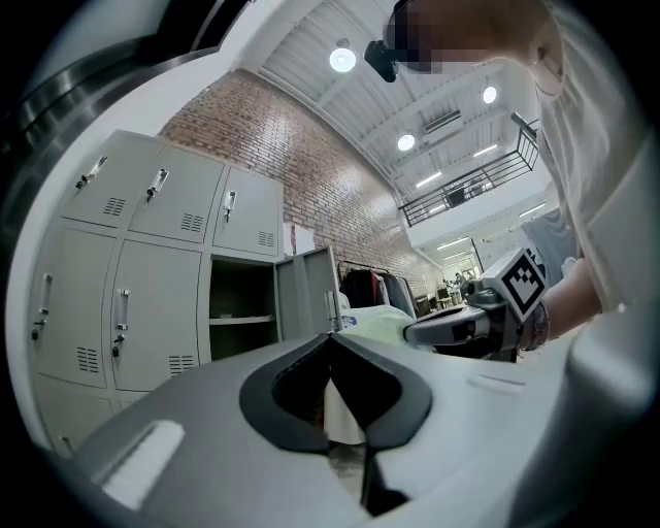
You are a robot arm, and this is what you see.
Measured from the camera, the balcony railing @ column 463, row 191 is 139 inches away.
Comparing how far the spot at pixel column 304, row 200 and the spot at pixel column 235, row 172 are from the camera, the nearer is the spot at pixel column 235, row 172.
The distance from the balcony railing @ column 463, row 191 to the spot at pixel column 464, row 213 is 36 inches.
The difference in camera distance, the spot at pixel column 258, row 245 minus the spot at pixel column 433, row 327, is 17 inches.
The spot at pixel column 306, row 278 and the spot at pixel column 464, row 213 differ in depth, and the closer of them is the spot at pixel column 306, row 278.
